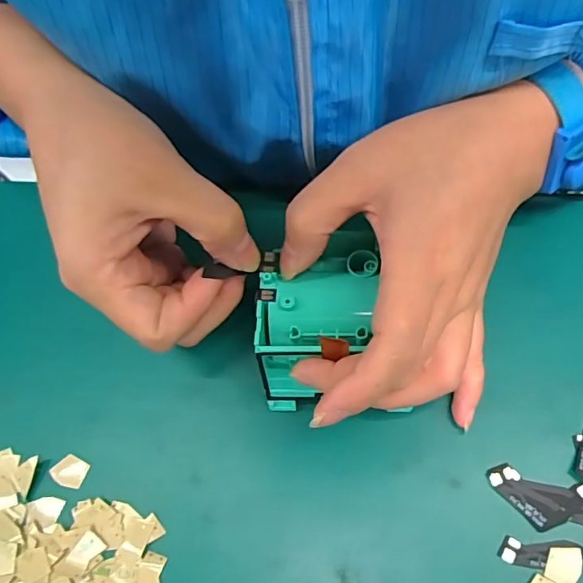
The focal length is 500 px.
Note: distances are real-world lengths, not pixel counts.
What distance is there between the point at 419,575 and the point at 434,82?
0.715 ft

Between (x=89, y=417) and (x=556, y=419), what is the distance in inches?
9.25

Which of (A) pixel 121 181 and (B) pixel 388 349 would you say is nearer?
(B) pixel 388 349

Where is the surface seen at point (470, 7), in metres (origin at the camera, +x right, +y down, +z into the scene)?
(0.071, -0.109, 0.202)

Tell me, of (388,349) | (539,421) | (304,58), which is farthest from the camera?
(539,421)

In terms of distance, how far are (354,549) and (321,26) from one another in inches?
8.45

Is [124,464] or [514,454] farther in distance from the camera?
[124,464]

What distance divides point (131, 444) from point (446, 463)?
156mm

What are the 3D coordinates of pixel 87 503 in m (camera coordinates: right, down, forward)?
(-0.097, 0.102, 0.240)

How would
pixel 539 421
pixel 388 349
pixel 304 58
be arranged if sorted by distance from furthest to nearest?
1. pixel 539 421
2. pixel 304 58
3. pixel 388 349

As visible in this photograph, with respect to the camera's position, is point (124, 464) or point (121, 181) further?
point (124, 464)

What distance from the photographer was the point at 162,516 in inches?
9.16

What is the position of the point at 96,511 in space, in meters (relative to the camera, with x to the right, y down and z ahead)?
(-0.092, 0.105, 0.238)

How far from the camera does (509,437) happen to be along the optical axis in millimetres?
227

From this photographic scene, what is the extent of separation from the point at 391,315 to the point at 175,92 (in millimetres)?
140

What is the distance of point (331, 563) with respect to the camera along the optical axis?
8.42 inches

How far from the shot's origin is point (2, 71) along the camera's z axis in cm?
26.4

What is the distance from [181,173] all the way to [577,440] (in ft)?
0.71

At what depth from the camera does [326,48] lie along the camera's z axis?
0.20m

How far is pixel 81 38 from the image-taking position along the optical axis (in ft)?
0.73

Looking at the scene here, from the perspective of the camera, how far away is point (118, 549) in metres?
0.23

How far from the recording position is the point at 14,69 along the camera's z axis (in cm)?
25.5

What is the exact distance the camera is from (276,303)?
0.763ft
